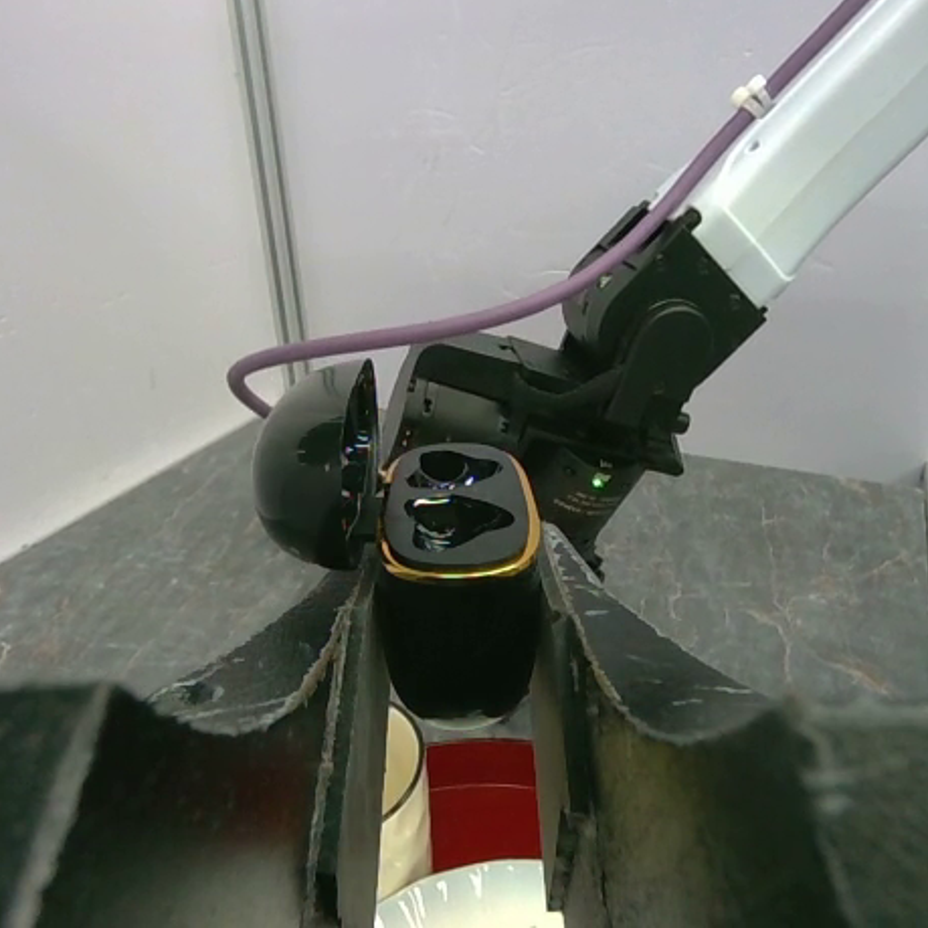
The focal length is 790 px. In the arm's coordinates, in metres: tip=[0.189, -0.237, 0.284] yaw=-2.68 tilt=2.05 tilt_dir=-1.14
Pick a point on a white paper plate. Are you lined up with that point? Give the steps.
White paper plate: pixel (496, 892)
Going straight down, the gripper lands at: (465, 544)
Error right in the image ≈ -0.007 m, after correcting for the viewing angle (in raw pixels, the point is right of the landing spot)
Error up in the image ≈ 0.100 m, after correcting for the viewing angle (in raw pixels, the point is below the landing spot)
Image right, in the arm's axes = (cos(yaw), sin(yaw)) = (cos(-2.68), sin(-2.68)) = (-0.895, -0.445)
Image up, in the arm's axes = (-sin(yaw), cos(yaw)) = (0.445, -0.895)
Move = error right × image right + error up × image up = -0.007 × (-0.895, -0.445) + 0.100 × (0.445, -0.895) = (0.051, -0.086) m
New position = tip + move = (0.189, -0.237) + (0.051, -0.086) = (0.240, -0.323) m
Length of the move = √(0.051² + (-0.086)²) = 0.100 m
Lined up (within 0.02 m)? 0.100 ≥ 0.02, so no
